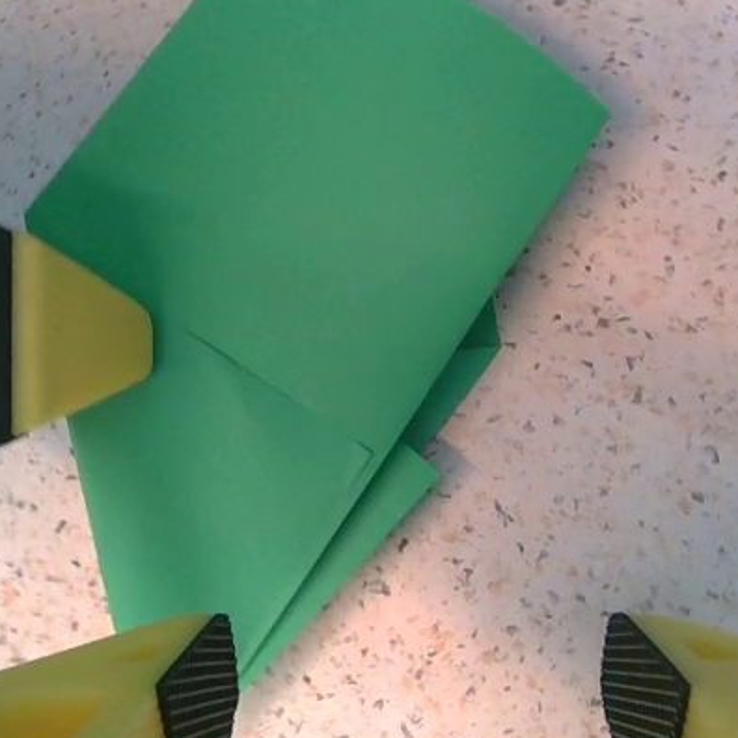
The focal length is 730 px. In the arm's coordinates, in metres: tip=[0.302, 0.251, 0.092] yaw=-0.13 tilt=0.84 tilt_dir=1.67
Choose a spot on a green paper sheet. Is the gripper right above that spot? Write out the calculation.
Green paper sheet: at (317, 181)
Where the gripper would land: (509, 648)
Error right in the picture ≈ -0.030 m
Error up in the picture ≈ 0.099 m
Picture right, in the arm's axes = (cos(yaw), sin(yaw)) = (cos(-0.13), sin(-0.13)) = (0.992, -0.130)
Picture up, in the arm's axes = (-sin(yaw), cos(yaw)) = (0.130, 0.992)
Move = error right × picture right + error up × picture up = -0.030 × (0.992, -0.130) + 0.099 × (0.130, 0.992) = (-0.017, 0.102) m
Target = tip + move = (0.302, 0.251) + (-0.017, 0.102) = (0.285, 0.353) m
Length of the move = √((-0.017)² + 0.102²) = 0.103 m
Lined up (within 0.02 m)? 0.103 ≥ 0.02, so no
